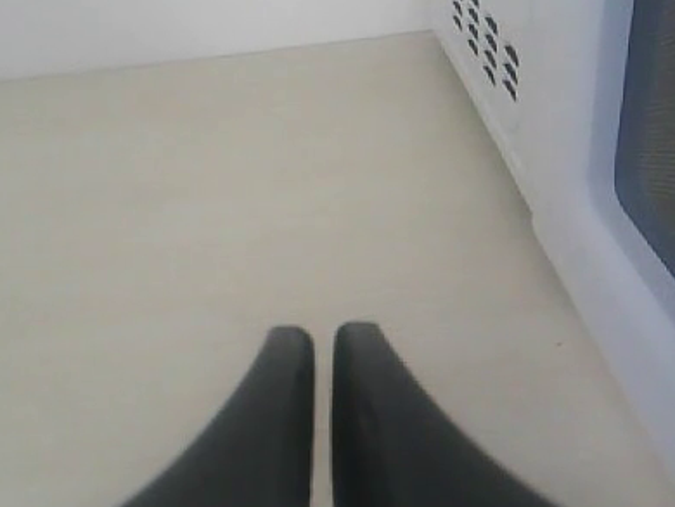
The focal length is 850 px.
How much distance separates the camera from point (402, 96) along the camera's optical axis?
1.899 feet

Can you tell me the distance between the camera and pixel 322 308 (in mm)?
413

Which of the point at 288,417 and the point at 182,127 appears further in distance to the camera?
the point at 182,127

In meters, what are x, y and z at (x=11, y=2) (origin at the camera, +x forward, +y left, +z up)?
(0.590, 0.230, 0.177)

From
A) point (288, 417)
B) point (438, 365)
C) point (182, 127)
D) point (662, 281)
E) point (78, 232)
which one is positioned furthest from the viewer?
point (182, 127)

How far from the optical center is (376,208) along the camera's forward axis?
1.563 ft

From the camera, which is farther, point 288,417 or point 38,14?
point 38,14

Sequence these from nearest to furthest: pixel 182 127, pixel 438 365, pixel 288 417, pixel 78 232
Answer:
pixel 288 417
pixel 438 365
pixel 78 232
pixel 182 127

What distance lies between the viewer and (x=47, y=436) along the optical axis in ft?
1.184

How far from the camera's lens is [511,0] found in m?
0.417

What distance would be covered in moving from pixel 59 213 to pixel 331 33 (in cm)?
25.9

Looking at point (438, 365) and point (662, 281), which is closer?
point (662, 281)

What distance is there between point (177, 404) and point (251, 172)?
0.185m

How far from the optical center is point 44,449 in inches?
14.02

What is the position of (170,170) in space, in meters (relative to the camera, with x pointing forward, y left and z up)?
(0.521, 0.103, 0.051)

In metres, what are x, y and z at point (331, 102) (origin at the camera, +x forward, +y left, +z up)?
(0.579, 0.004, 0.103)

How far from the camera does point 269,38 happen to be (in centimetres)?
63.5

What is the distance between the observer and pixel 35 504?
0.335 m

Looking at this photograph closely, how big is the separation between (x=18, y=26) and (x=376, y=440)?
23.44 inches

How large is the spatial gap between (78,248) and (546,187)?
0.249 meters

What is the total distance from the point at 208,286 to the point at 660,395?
8.46 inches

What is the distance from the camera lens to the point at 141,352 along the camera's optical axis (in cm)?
39.7

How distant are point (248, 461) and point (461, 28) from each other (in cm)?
49.8
